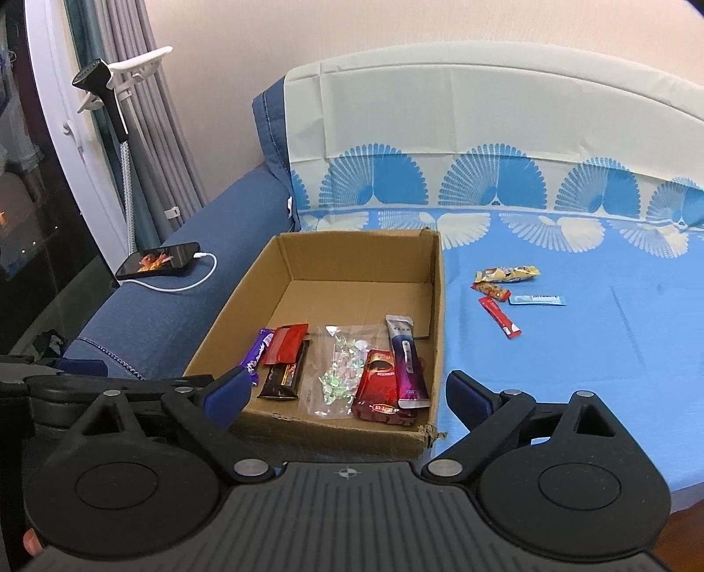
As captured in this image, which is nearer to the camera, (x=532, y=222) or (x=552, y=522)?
(x=552, y=522)

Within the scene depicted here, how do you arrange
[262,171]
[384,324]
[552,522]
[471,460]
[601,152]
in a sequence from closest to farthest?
[552,522], [471,460], [384,324], [601,152], [262,171]

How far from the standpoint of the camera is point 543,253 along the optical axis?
0.592m

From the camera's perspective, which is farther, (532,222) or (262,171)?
(262,171)

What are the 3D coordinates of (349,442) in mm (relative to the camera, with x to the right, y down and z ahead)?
(0, 135, 280)

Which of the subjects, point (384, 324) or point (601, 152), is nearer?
point (384, 324)

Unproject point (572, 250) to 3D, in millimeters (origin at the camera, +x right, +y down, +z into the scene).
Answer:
(471, -94, 578)

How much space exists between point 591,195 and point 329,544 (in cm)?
88.5

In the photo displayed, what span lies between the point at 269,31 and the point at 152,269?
75.6 cm

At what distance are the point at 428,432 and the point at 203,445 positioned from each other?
0.228 metres

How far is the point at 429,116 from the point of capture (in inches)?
25.74

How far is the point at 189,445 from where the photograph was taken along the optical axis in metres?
0.068

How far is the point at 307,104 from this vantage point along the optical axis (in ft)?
2.276

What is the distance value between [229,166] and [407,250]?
0.827m

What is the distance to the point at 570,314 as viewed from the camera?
1.513 feet

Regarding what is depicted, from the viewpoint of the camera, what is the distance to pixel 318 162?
75.5 cm

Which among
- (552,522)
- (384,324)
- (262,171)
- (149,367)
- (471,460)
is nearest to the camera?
(552,522)

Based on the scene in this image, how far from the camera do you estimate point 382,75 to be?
24.77 inches

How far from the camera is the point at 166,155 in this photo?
909 mm

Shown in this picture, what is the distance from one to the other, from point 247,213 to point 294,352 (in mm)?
357

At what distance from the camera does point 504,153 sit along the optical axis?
65.0 cm

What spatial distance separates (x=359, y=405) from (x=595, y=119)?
0.803 m

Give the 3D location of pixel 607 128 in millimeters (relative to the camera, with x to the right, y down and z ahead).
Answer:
(617, -398, 530)
